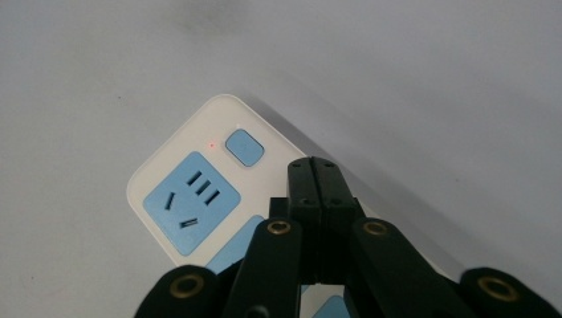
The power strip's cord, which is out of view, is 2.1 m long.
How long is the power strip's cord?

The power strip's cord is 2.1 m long.

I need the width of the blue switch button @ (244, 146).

1.2cm

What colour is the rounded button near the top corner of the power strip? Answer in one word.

Blue

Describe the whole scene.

A black robotic gripper reaches in from the bottom of the view, over a white power strip with blue parts. The strip rests on a plain, pale surface, and there is little else around it.

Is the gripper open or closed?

The gripper is closed.

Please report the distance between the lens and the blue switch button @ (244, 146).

12.7cm

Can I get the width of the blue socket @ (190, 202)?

3.4cm

